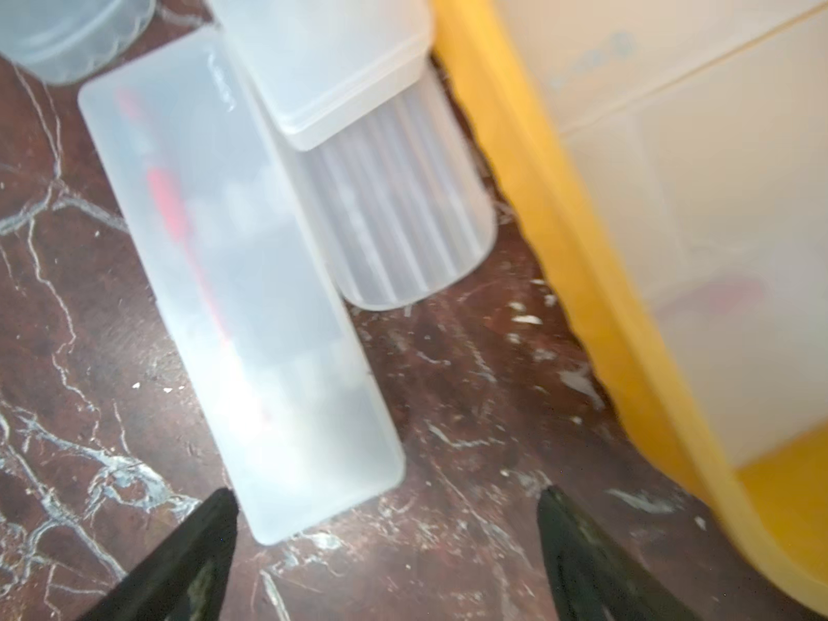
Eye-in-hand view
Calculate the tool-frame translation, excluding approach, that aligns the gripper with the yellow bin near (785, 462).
0.153 m to the right, 0.022 m down
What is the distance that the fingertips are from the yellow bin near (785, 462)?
about 0.158 m
